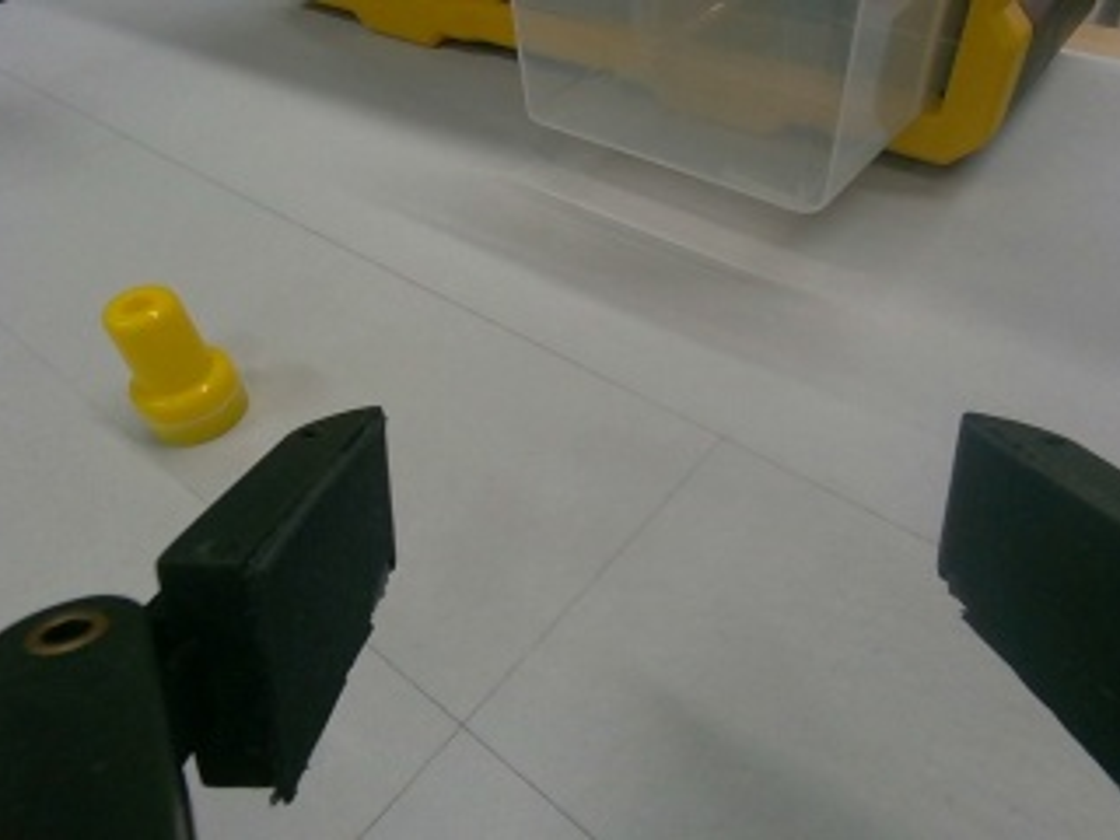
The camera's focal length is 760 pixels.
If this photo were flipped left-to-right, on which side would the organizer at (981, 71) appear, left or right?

Left

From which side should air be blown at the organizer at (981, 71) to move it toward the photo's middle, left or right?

Right

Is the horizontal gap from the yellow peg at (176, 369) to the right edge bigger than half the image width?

Yes

